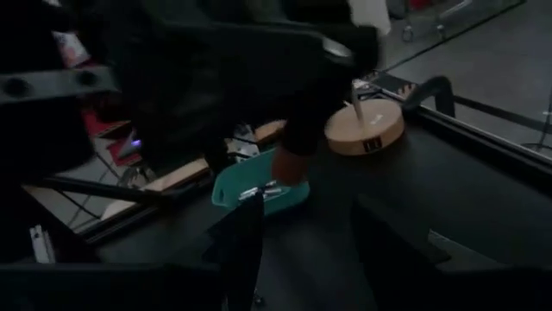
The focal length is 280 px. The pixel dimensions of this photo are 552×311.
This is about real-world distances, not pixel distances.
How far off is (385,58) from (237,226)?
341.6 cm

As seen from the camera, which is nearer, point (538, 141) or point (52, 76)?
point (52, 76)

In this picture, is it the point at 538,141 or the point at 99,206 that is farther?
the point at 99,206

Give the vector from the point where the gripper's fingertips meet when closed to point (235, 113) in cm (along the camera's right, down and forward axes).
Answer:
(-2.3, -3.2, -2.4)

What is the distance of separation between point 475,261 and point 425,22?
3859mm

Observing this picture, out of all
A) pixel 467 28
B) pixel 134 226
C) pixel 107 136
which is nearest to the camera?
pixel 134 226

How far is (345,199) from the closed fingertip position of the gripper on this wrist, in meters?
0.317

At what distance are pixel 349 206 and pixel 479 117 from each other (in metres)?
1.765

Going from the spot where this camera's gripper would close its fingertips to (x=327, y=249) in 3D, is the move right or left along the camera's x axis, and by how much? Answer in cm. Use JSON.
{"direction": "right", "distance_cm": 5.1}

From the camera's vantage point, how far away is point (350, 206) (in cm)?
39.4

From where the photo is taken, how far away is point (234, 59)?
0.079m

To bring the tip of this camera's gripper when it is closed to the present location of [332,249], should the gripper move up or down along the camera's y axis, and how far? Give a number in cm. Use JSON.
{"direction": "down", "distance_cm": 9.7}

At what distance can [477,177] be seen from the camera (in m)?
0.348

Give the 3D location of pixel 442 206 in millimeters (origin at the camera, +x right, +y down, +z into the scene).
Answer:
(197, 60, 334)

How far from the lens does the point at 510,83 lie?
1.863 meters

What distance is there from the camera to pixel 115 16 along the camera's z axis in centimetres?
9.0

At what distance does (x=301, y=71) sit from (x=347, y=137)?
42.4 centimetres

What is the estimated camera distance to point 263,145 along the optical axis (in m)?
0.643

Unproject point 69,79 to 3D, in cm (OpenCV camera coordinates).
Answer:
(-7.3, -2.7, 9.7)

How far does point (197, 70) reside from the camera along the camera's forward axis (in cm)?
9.3

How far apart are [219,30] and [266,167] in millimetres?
428

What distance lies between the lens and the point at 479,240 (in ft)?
0.937

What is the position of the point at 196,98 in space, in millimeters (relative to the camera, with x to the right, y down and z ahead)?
(-28, -20, 95)

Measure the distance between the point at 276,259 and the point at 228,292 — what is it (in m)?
0.330

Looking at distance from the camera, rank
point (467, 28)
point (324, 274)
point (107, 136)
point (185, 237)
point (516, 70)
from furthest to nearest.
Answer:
point (467, 28) > point (107, 136) > point (516, 70) > point (185, 237) > point (324, 274)

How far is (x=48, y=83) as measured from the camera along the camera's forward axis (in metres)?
0.093

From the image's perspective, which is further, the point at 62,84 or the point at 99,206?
the point at 99,206
